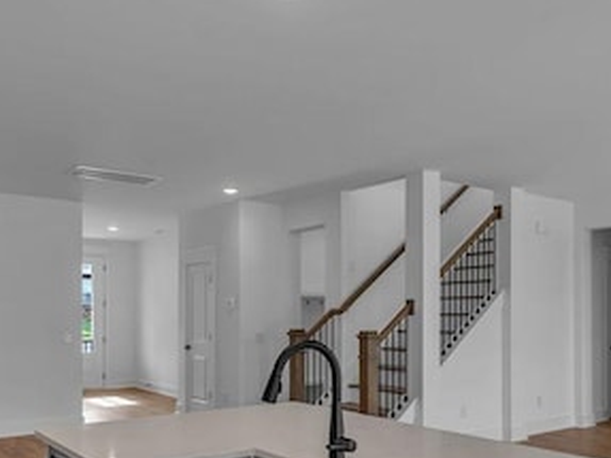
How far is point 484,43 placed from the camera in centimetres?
313

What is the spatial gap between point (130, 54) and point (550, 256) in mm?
5319

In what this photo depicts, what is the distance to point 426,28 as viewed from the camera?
2.99m

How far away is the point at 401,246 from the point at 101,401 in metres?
5.11

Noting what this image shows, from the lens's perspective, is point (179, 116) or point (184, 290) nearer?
point (179, 116)

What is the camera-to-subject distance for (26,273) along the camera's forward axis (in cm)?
703

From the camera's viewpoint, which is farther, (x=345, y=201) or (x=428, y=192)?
(x=345, y=201)

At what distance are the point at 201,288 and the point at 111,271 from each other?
3.42 m

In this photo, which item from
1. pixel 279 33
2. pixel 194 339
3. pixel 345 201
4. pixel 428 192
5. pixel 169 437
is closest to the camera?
pixel 169 437

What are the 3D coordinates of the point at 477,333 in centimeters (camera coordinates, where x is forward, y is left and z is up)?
(632, -166, -101)

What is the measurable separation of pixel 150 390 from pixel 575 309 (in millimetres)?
6651

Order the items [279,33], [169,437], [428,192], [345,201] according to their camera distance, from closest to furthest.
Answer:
1. [169,437]
2. [279,33]
3. [428,192]
4. [345,201]

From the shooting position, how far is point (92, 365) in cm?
1076

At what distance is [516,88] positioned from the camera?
12.2ft

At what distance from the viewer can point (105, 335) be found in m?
10.9

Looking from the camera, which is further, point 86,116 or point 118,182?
point 118,182

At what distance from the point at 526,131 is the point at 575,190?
2.53 m

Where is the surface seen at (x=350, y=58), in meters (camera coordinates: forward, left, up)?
(3.32, -0.22, 0.80)

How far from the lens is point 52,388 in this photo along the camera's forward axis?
7062 mm

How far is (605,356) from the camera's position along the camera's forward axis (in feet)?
25.1

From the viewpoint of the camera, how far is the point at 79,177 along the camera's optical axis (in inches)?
239

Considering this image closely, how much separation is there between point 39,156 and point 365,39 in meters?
3.24

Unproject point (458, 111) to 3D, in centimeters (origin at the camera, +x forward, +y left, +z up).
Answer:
(414, -93, 70)
